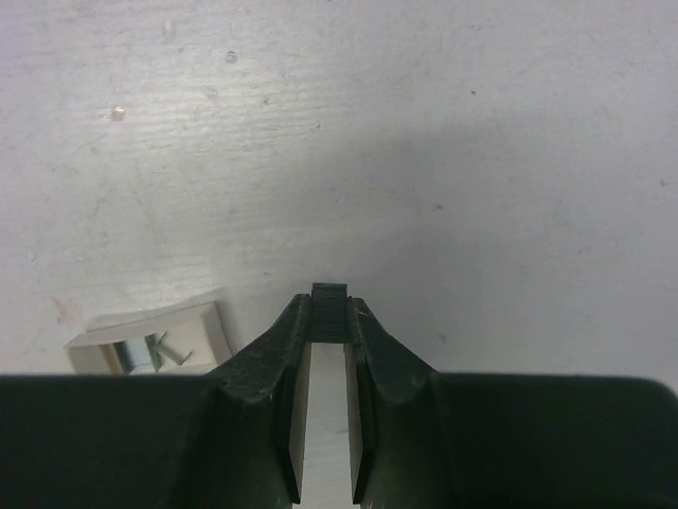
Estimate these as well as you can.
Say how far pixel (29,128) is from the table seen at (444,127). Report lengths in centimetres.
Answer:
14.3 centimetres
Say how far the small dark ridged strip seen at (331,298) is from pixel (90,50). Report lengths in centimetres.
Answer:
11.6 centimetres
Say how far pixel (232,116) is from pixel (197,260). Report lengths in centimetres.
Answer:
5.3 centimetres
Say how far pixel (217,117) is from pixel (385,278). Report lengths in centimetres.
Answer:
8.4 centimetres
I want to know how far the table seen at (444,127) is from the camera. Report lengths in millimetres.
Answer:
148 millimetres
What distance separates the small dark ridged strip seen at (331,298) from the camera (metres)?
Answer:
0.153 metres
